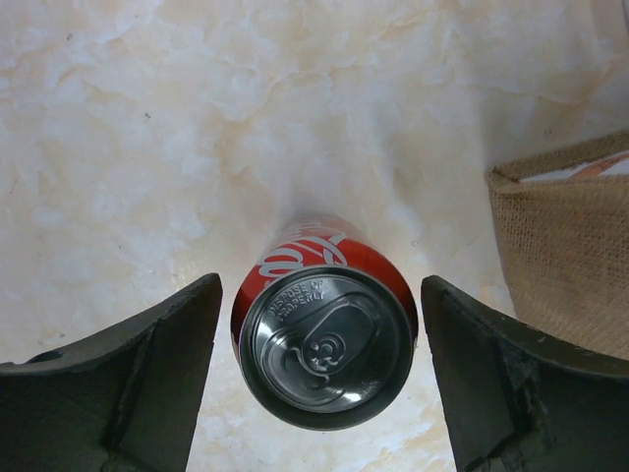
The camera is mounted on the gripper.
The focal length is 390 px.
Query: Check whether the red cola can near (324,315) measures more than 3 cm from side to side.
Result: yes
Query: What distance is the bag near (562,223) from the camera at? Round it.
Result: around 18 cm
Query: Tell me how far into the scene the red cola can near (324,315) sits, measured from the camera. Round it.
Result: around 12 cm
